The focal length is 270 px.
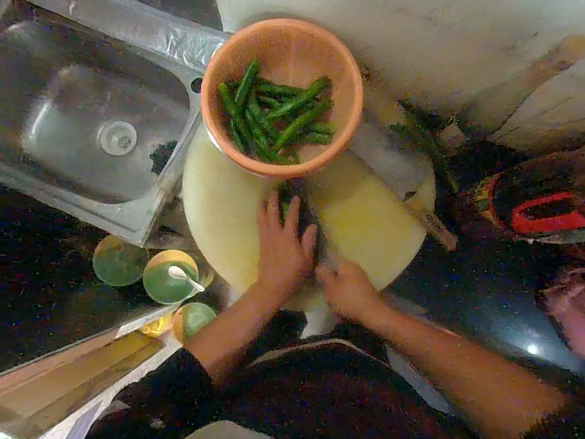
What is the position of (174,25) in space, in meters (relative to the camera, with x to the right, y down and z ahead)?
(-0.283, -0.465, 0.652)

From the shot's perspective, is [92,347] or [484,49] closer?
[484,49]

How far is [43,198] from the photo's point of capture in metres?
0.59

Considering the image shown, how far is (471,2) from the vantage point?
40.5 centimetres

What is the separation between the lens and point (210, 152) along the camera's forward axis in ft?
1.63

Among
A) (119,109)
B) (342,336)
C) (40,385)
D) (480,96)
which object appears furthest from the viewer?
(119,109)

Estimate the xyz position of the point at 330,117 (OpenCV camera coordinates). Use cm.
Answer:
(6.9, -18.6, 49.4)

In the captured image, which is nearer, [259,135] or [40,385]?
[259,135]

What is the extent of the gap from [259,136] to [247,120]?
3.5 centimetres

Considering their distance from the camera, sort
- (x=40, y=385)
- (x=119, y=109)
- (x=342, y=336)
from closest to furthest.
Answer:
(x=342, y=336), (x=40, y=385), (x=119, y=109)

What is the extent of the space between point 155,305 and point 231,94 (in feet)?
2.90

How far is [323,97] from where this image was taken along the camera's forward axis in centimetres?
49.3

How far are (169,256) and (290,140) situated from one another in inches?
31.46

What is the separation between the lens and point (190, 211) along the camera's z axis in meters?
0.50

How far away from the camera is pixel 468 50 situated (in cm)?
43.2

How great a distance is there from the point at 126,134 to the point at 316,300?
0.85 m

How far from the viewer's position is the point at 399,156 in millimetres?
518

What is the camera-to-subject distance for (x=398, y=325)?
390mm

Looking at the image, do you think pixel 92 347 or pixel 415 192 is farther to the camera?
pixel 92 347

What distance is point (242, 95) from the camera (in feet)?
1.55

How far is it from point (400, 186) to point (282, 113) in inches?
10.26

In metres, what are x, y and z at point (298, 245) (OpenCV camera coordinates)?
(0.011, 0.043, 0.457)

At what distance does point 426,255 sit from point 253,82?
0.43 metres
